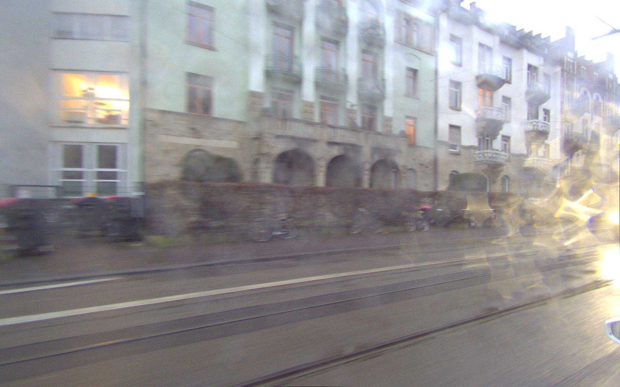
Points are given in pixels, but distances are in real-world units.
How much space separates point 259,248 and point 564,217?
2398cm

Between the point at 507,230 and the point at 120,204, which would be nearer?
the point at 120,204

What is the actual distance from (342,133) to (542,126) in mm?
24718

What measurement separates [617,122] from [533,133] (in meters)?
20.1

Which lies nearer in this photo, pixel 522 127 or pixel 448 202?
pixel 448 202

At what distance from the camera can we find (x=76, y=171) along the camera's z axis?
62.7ft

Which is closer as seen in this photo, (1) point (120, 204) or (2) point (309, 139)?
(1) point (120, 204)

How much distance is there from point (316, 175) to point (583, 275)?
1211 centimetres

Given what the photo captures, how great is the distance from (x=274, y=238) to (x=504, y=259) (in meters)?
6.81

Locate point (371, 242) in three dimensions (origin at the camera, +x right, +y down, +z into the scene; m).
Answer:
(1.99, 1.51, 10.73)

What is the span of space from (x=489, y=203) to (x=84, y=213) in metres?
19.7

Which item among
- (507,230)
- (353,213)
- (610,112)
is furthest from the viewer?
(610,112)

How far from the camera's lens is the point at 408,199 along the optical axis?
1496 centimetres

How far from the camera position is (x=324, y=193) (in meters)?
12.7

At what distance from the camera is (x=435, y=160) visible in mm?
24546

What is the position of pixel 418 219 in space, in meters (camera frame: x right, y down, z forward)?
(4.98, 1.07, 14.91)

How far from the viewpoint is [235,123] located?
16709 millimetres

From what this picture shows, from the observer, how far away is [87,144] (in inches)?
677

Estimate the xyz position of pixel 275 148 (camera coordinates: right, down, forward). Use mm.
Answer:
(-1835, -2239, 15782)

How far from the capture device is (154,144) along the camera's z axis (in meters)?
14.8

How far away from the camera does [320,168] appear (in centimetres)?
1713

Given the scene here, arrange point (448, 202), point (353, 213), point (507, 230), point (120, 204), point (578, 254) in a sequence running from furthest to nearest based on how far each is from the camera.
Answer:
1. point (448, 202)
2. point (507, 230)
3. point (353, 213)
4. point (120, 204)
5. point (578, 254)

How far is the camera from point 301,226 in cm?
1206
